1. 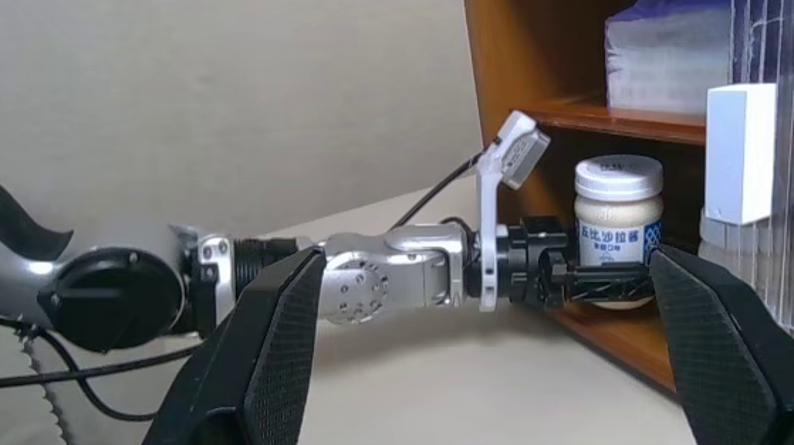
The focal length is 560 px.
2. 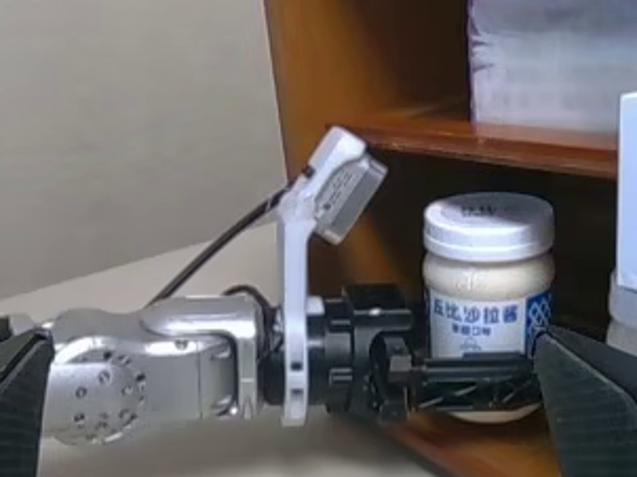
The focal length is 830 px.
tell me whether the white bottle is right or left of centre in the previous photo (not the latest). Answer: right
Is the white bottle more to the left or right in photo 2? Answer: right
